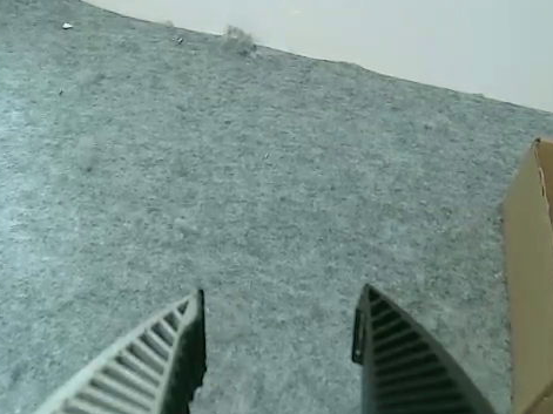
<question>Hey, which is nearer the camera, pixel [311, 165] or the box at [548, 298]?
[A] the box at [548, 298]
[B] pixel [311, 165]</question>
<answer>[A] the box at [548, 298]</answer>
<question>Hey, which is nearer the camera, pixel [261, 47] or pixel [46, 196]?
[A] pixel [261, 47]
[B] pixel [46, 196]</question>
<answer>[B] pixel [46, 196]</answer>
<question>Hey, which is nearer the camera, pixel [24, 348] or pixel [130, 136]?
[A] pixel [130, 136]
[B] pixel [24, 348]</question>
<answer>[B] pixel [24, 348]</answer>
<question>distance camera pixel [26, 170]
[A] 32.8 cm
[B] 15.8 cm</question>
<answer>[A] 32.8 cm</answer>
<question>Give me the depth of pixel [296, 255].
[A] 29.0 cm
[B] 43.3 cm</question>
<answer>[A] 29.0 cm</answer>
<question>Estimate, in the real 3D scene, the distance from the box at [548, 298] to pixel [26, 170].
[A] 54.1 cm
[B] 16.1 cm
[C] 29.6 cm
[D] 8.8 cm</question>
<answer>[C] 29.6 cm</answer>
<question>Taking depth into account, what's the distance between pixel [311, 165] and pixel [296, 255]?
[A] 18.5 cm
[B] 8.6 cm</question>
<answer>[B] 8.6 cm</answer>
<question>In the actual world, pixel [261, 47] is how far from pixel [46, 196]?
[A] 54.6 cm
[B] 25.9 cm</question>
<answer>[B] 25.9 cm</answer>
